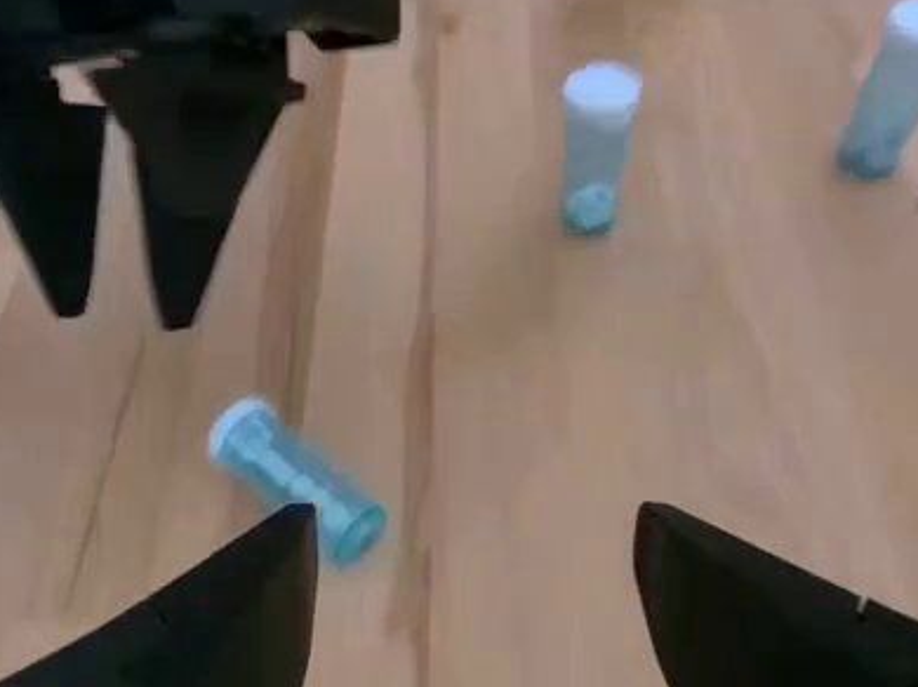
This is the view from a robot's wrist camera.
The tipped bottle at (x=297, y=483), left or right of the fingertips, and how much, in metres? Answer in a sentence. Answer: The lateral move that lines the hand up with the tipped bottle at (x=297, y=483) is 0.043 metres to the left.
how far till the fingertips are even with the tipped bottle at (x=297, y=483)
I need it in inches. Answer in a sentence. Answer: The axial distance from the jaws to the tipped bottle at (x=297, y=483) is 4.8 inches.
